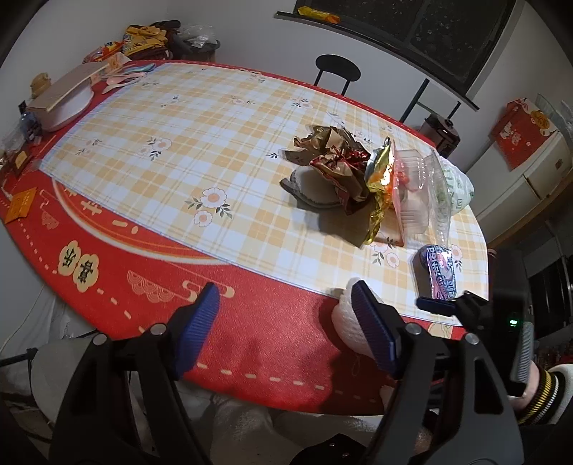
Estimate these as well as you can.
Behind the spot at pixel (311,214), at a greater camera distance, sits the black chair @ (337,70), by 23 in.
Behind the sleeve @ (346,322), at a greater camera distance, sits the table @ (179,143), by 5 in.
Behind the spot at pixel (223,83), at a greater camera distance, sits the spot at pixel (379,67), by 21 in.
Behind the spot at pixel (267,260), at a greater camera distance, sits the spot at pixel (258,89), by 9 in.
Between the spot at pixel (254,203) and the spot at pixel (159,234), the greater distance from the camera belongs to the spot at pixel (254,203).
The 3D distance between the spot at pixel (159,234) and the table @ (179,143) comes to 8 in.
